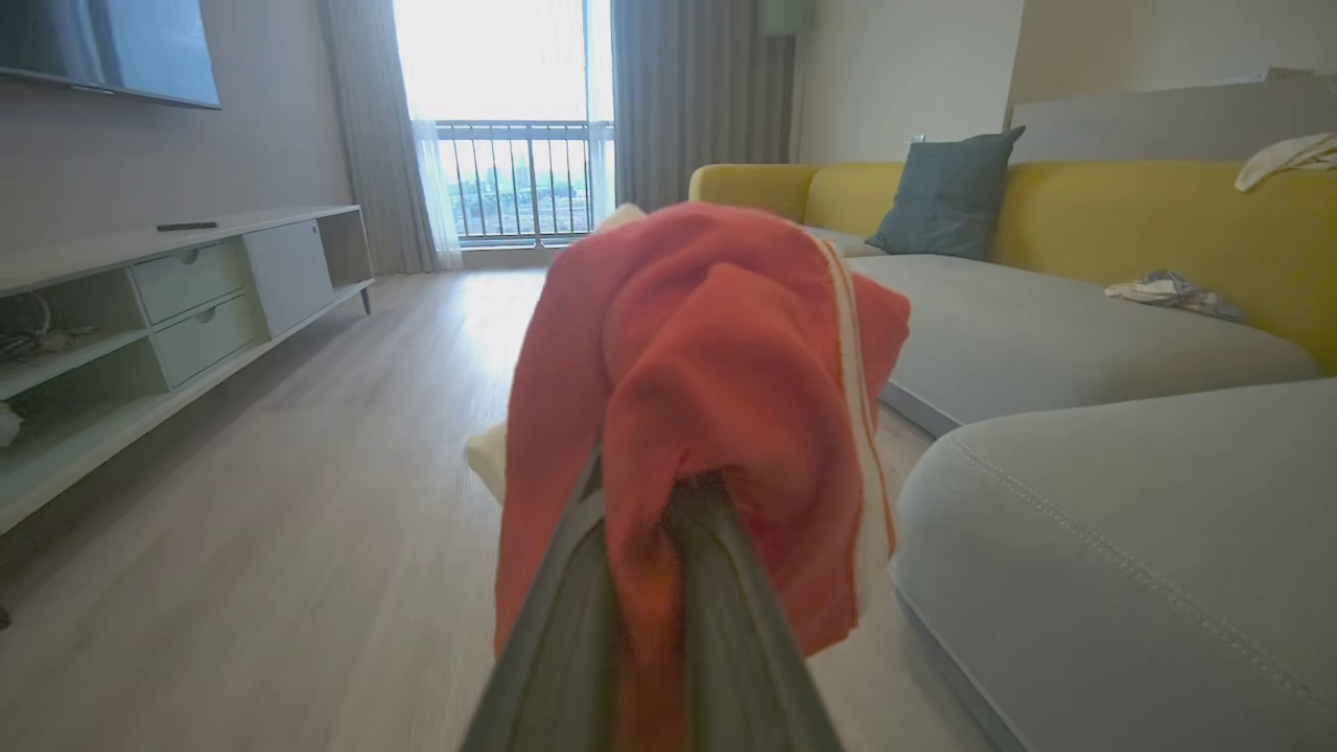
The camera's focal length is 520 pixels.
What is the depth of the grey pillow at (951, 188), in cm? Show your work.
Physical size ≈ 36.1 cm
Edges: (903, 175), (1001, 202)
Size in pixels = √((1001 − 903)² + (202 − 175)²) = 102 px
Distance from the camera = focal length × physical size / size in pixels = 520 × 36.1 / 102 = 184.0 cm
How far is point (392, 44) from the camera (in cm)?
276.5
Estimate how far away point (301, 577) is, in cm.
85.6
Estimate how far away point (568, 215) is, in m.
3.55
